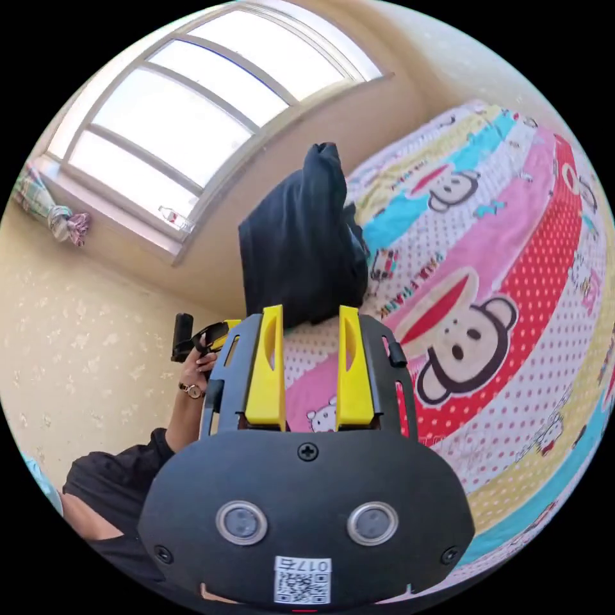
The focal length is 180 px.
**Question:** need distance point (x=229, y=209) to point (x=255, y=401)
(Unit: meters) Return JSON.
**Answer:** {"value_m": 1.013}

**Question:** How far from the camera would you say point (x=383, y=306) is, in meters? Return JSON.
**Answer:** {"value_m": 0.301}

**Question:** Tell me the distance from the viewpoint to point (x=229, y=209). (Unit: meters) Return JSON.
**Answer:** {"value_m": 0.807}

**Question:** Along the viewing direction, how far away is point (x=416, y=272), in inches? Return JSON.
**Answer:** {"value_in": 11.1}

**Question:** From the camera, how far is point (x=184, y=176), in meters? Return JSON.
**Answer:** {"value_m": 0.710}

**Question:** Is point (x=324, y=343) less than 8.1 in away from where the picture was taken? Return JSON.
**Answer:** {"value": false}

